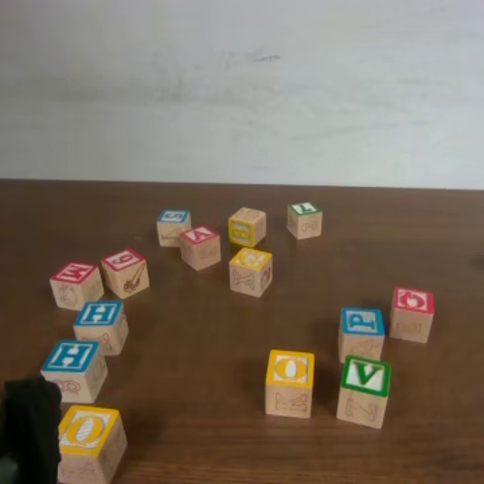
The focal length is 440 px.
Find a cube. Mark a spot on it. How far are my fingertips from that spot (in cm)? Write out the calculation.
Where the fingertips would meet: at (270, 397), depth ~ 9.5 cm
Cube: at (291, 363), depth ~ 29.0 cm
Forward = object depth - fingertip depth = 29.0 - 9.5 = 19.5 cm
Right of the fingertips ~ 1.2 cm
Down from the fingertips ~ 4.6 cm
Straight-line distance = sqrt(forward**2 + right**2 + down**2) = sqrt(19.5**2 + 1.2**2 + 4.6**2) = 20.1 cm
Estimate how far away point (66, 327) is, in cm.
36.5
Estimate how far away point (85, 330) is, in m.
0.322
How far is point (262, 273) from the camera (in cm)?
39.6
